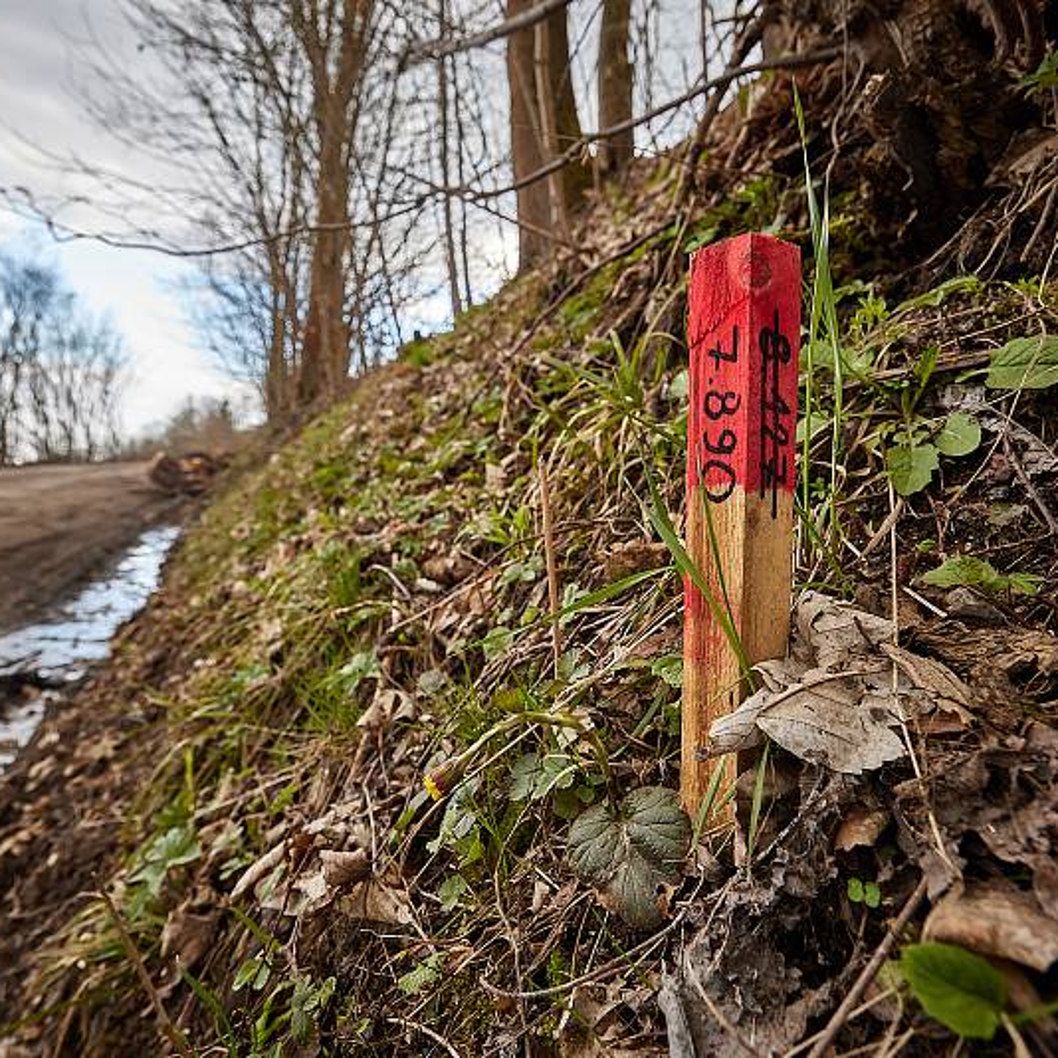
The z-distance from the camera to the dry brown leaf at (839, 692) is 35.2 centimetres.
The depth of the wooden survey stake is 35.0 centimetres.
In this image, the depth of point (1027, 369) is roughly 46.4 centimetres.
